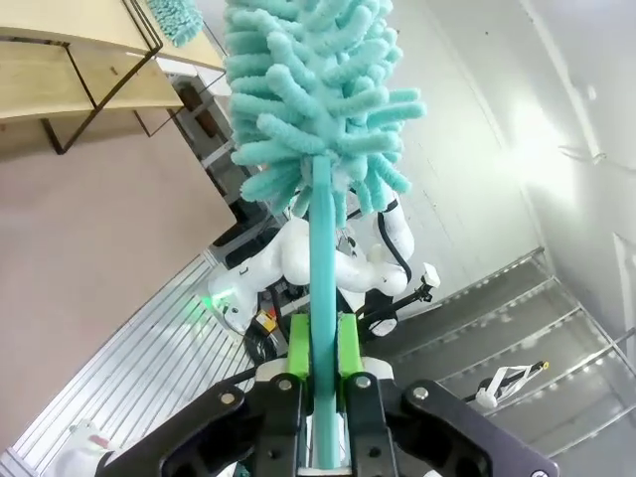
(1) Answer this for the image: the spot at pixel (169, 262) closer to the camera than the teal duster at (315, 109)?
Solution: Nope
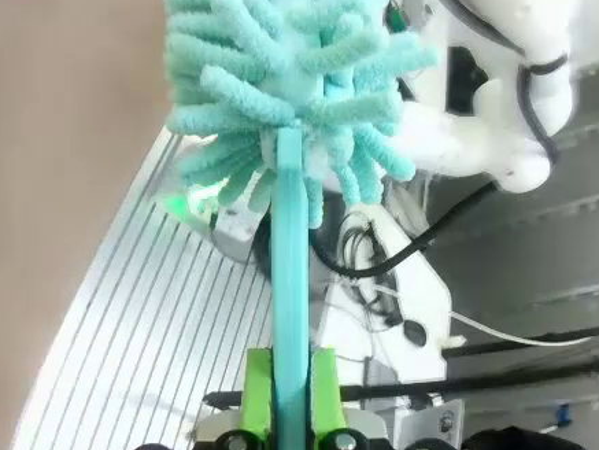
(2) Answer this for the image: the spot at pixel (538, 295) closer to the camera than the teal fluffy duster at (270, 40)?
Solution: Nope
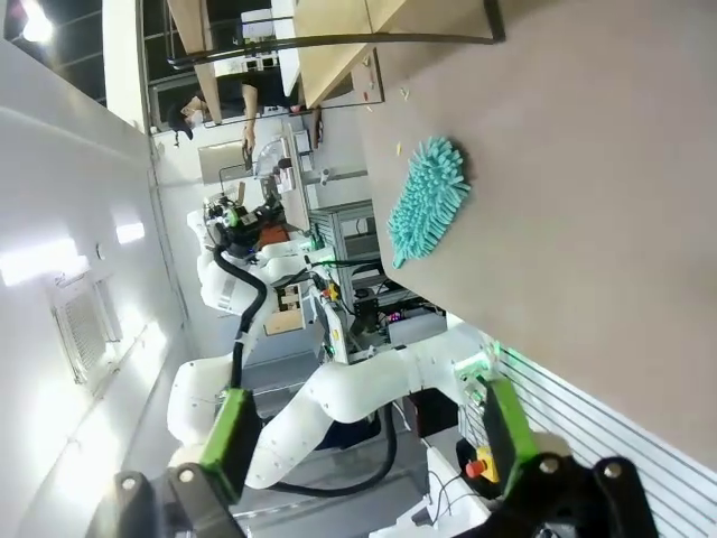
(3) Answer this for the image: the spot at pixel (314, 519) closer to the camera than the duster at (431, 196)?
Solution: Nope
